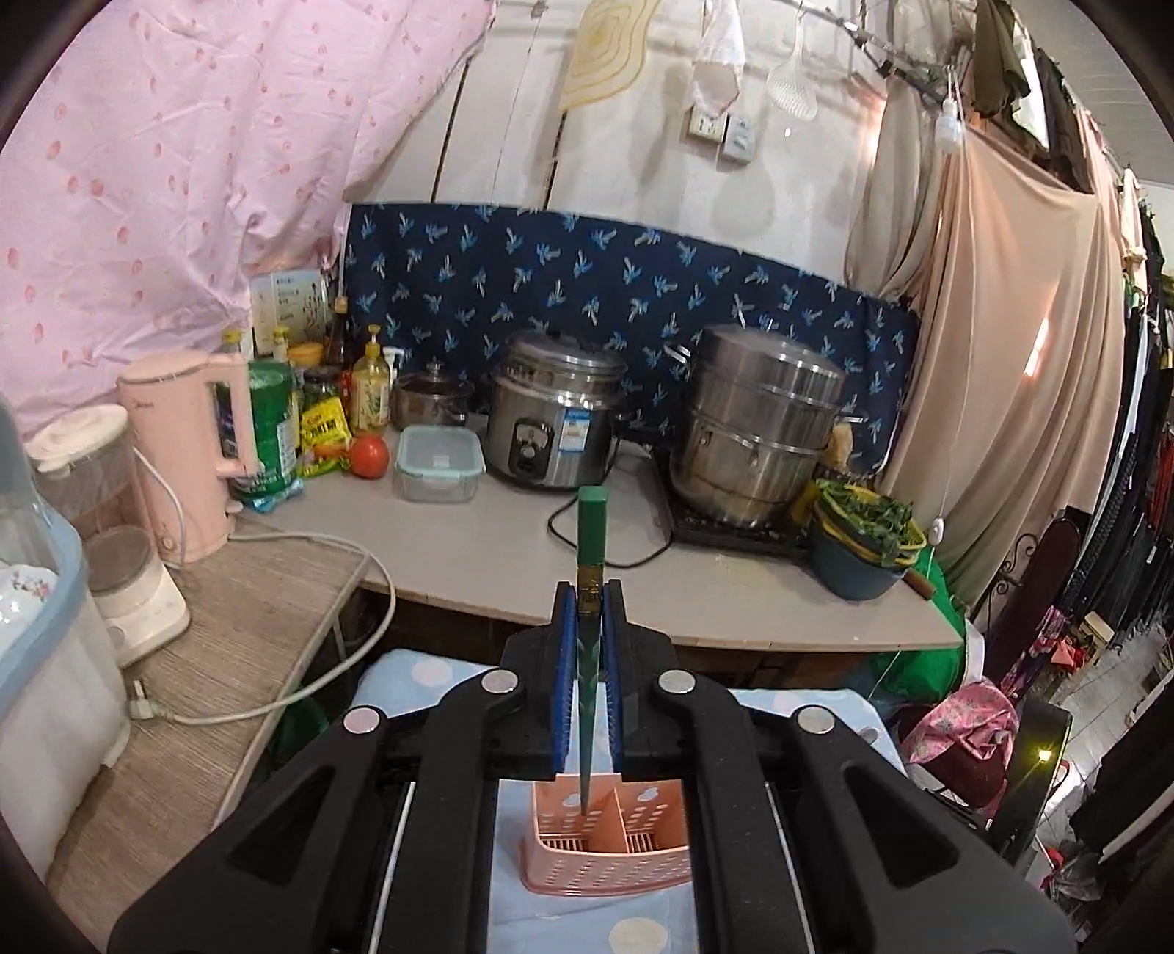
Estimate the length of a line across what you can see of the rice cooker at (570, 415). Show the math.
Real size ≈ 22.3 cm
Edge pixels: (490, 405), (615, 421)
Size in the image = sqrt((615 - 490)^2 + (421 - 405)^2) = 126 px
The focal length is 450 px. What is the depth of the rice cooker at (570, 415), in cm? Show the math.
Distance = focal length * real size / size in the image = 450 * 22.3 / 126 = 79.6 cm
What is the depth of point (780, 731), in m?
0.066
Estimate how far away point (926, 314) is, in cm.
82.9
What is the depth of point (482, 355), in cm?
101.2
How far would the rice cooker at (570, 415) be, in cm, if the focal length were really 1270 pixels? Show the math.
Distance = focal length * real size / size in the image = 1270 * 22.3 / 126 = 224.8 cm
